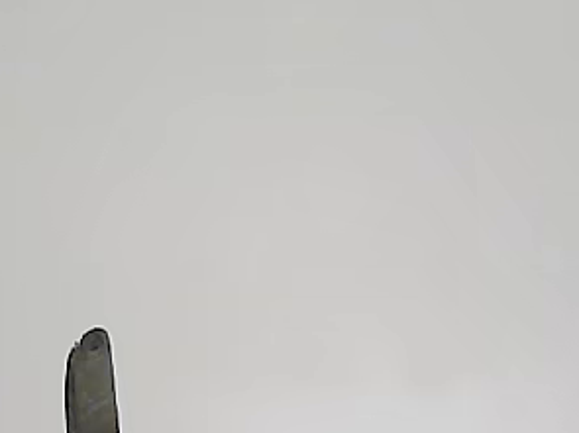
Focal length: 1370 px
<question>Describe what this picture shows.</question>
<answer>A plain, pale grey surface fills the view, with a dark grey rounded finger, probably part of the gripper, poking up at the lower left.</answer>
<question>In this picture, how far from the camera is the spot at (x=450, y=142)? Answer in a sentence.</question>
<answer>The camera is 30 cm from the spot at (x=450, y=142).</answer>
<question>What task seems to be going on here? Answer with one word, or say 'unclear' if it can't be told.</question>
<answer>Unclear</answer>
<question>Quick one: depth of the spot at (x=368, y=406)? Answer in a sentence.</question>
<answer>It's 27 cm away.</answer>
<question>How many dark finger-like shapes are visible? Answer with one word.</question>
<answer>One</answer>
